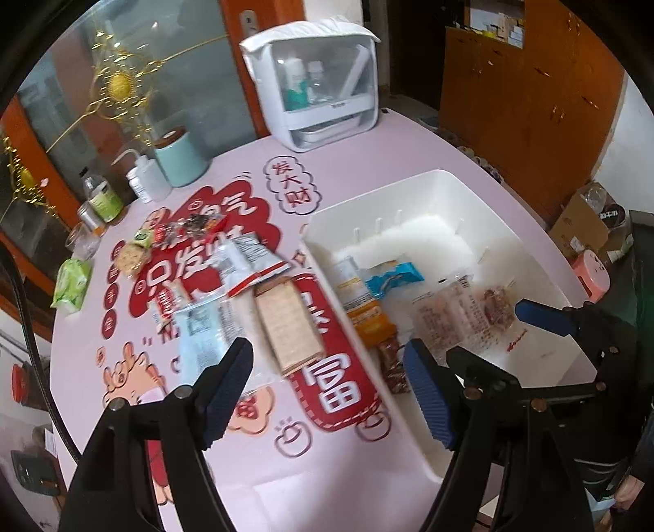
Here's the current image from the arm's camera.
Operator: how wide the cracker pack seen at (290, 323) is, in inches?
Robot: 2.4 inches.
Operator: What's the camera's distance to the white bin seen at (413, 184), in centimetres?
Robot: 32.4 centimetres.
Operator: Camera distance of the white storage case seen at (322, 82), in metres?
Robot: 0.416 metres.
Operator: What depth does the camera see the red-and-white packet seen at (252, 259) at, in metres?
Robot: 0.338 metres.
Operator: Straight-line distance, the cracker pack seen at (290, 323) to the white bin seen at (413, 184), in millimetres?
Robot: 253 millimetres.
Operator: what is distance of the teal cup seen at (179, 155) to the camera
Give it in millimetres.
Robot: 467 millimetres.
